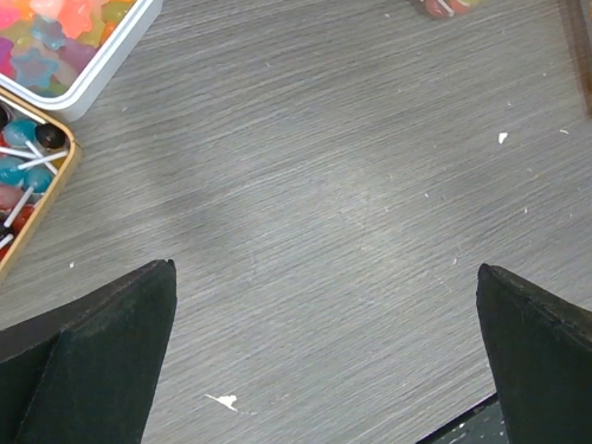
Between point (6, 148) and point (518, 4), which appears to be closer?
point (6, 148)

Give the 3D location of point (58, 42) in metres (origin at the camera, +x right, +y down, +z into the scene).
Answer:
(-0.124, -0.095, 0.276)

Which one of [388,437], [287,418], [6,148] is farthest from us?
[388,437]

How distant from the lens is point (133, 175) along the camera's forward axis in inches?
12.22

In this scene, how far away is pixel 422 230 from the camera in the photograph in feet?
1.22

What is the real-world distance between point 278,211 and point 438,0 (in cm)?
18.1

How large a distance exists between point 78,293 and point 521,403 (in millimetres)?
261

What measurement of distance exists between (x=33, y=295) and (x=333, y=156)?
199 millimetres

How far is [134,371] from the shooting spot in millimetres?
121

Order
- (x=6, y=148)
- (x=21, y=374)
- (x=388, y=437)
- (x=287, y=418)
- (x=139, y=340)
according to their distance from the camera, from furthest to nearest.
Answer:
1. (x=388, y=437)
2. (x=287, y=418)
3. (x=6, y=148)
4. (x=139, y=340)
5. (x=21, y=374)

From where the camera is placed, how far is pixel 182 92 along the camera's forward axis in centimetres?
31.6

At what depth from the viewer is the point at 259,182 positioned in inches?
13.15

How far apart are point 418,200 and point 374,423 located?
165mm

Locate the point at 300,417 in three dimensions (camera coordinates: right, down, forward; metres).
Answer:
(0.004, 0.133, 0.352)

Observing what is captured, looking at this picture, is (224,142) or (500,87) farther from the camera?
(500,87)

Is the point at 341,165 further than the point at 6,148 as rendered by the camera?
Yes

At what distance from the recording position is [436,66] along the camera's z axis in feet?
1.21

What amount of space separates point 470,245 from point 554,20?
20.0cm

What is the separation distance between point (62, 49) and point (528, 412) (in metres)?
0.28

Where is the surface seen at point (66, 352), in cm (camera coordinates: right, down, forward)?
(-3.9, 2.2, 9.1)

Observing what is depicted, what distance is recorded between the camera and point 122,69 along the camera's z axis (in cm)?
30.5

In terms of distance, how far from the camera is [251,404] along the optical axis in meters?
0.34

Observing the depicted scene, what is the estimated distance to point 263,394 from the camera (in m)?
0.34
